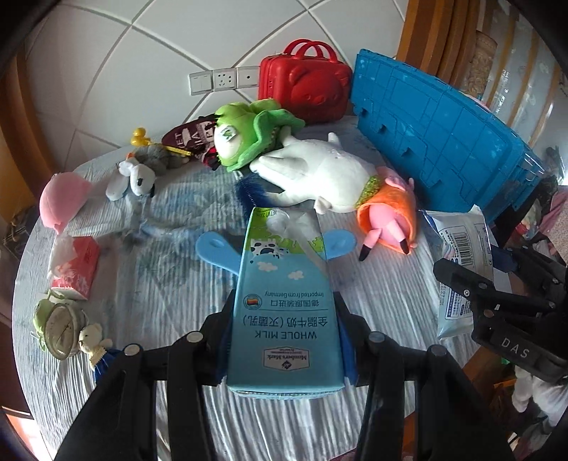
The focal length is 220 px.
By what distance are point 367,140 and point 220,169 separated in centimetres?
49.4

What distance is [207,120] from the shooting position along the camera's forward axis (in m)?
0.403

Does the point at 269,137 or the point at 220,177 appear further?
the point at 220,177

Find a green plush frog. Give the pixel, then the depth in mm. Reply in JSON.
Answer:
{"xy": [248, 134], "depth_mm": 377}

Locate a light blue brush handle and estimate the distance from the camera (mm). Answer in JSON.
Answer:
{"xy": [216, 248], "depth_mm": 348}

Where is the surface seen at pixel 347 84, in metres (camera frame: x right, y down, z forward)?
(0.208, -0.510, 0.556)

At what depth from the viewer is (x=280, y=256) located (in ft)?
0.398

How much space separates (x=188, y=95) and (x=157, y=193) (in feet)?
1.456

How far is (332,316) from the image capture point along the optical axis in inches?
3.75

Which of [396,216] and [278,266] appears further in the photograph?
[396,216]

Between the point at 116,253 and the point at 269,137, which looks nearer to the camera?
the point at 116,253

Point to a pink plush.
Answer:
(62, 204)

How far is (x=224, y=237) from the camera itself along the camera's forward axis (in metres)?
0.365

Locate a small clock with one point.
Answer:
[62,326]

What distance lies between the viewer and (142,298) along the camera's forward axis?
29.0 cm

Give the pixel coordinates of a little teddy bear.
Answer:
[94,340]

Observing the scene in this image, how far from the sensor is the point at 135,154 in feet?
1.387

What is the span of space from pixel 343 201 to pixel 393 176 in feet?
0.500

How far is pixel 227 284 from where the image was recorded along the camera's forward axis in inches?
12.72

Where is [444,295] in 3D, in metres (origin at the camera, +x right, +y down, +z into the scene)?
(0.122, 0.042, 0.128)

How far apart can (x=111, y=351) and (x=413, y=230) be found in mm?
520

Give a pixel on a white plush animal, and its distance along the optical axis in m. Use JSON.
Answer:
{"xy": [319, 177], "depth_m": 0.360}

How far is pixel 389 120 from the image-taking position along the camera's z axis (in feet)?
1.504
